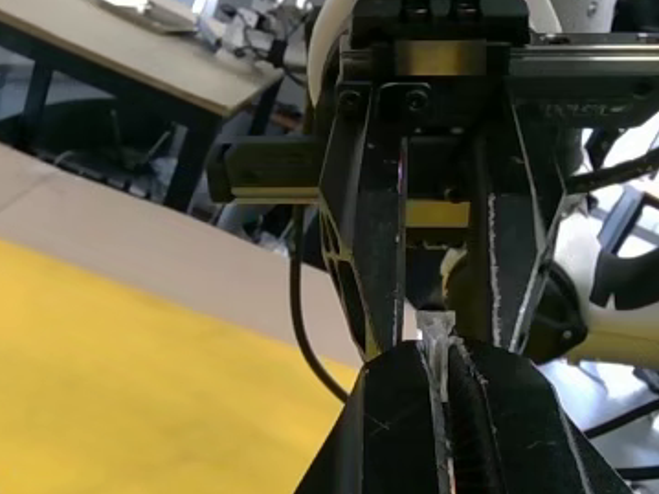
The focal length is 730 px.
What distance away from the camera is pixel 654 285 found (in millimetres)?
319

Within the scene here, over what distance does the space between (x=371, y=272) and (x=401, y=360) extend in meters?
0.047

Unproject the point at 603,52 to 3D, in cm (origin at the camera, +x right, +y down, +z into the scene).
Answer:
(5.8, -4.1, 15.3)

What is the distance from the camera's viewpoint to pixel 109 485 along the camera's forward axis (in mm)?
353

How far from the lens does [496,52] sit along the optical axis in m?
0.154

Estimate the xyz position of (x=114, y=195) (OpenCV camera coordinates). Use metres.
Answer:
(-0.218, -0.051, 0.749)

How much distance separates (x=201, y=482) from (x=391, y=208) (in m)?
0.284

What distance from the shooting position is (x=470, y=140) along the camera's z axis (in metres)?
0.159

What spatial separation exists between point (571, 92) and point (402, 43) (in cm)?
3.8

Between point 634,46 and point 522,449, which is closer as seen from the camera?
point 522,449

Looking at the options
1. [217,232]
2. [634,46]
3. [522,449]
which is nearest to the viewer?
[522,449]

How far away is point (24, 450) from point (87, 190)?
1.370 feet

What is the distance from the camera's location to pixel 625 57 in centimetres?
15.2

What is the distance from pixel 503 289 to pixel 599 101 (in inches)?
2.16

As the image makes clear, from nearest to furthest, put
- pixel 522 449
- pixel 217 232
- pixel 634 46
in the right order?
pixel 522 449 < pixel 634 46 < pixel 217 232

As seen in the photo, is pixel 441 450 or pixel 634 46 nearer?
pixel 441 450

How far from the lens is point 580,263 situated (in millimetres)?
326

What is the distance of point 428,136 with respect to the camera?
0.166 m

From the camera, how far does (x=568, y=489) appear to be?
6.2cm

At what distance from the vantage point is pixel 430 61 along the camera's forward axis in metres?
0.157

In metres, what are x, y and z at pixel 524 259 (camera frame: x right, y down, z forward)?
(0.035, 0.002, 0.131)

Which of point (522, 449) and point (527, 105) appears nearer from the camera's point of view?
point (522, 449)

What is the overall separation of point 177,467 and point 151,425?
1.45 inches
